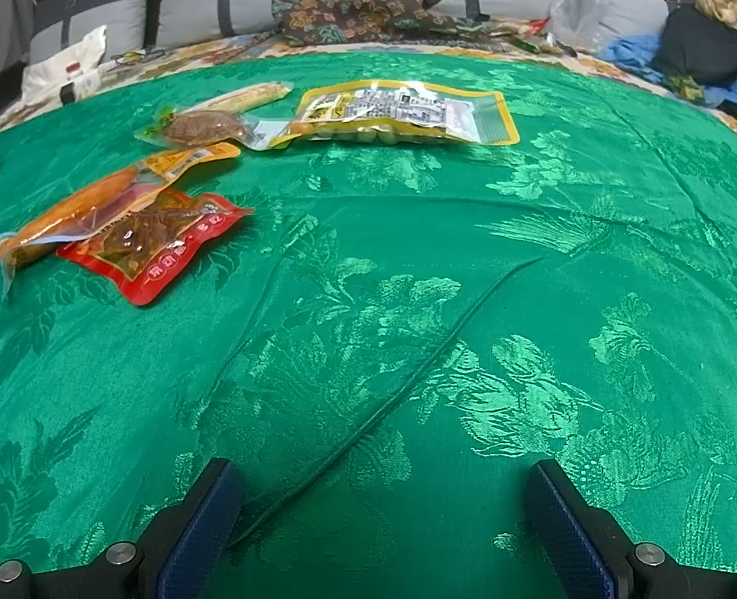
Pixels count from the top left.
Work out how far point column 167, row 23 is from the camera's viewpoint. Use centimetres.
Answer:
103.0
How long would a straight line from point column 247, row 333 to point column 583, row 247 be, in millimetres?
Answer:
156
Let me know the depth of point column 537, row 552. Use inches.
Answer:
3.8
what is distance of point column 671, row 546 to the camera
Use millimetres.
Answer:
90
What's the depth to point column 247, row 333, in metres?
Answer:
0.155
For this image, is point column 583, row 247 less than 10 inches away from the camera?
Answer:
Yes.
